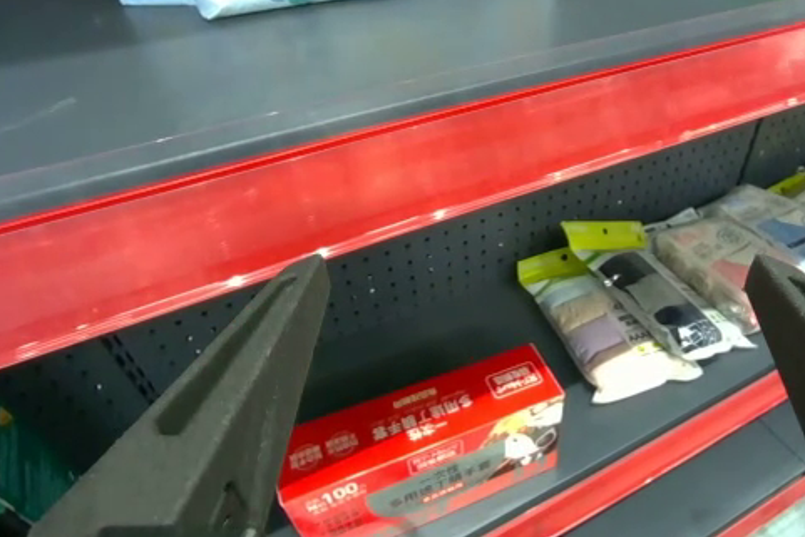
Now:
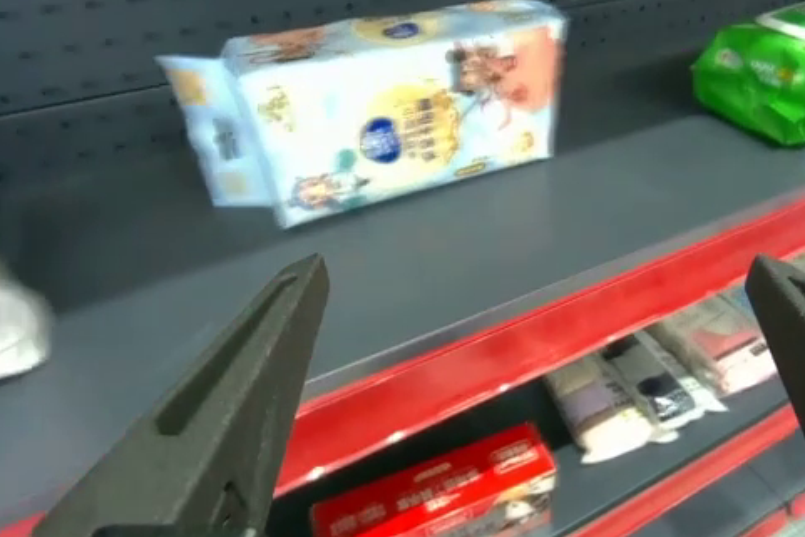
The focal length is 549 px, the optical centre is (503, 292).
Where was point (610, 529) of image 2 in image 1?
[625, 477]
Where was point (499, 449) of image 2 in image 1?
[496, 373]
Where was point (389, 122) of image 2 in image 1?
out of view
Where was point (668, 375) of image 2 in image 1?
[690, 305]
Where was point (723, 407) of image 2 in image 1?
[752, 344]
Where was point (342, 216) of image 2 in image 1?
[285, 11]
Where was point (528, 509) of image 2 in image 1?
[530, 446]
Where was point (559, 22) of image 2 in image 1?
out of view
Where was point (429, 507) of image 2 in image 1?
[411, 437]
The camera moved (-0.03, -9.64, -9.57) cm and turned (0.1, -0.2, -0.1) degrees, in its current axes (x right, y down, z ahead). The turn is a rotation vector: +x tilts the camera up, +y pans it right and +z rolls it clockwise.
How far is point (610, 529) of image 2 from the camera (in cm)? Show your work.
Match in image 1: (625, 477)
Lens distortion: small
Without the rotation = (625, 477) rotated by (-0.1, 0.2, 0.1) degrees = (627, 478)
Shift in y = 478 - 529 = -51 px
Pixels from centre = 478 - 292 = 186 px
Depth = (focal length · move down - pixels from centre · move ahead) / shift = (549 · (-9.64) - 186 · (-9.57)) / (-51) = (-5292.36 - (-1780.02)) / (-51) = -3512.34 / (-51) = 68.9 cm
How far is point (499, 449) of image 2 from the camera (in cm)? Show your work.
Match in image 1: (496, 373)
Lens distortion: small
Without the rotation = (496, 373) rotated by (-0.1, 0.2, 0.1) degrees = (498, 374)
Shift in y = 374 - 449 = -75 px
Pixels from centre = 374 - 292 = 82 px
Depth = (focal length · move down - pixels from centre · move ahead) / shift = (549 · (-9.64) - 82 · (-9.57)) / (-75) = (-5292.36 - (-784.74)) / (-75) = -4507.62 / (-75) = 60.1 cm
